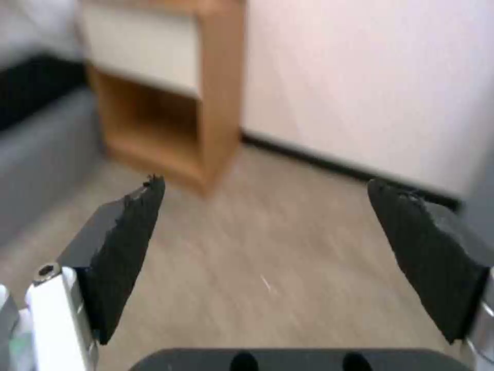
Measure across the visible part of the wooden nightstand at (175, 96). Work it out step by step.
Actual size ≈ 48.3 cm
Edges: (97, 96), (241, 96)
Apparent size = 241 - 97 = 144 px
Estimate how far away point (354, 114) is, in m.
0.873
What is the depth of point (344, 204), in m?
0.882
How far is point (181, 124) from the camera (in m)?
1.002
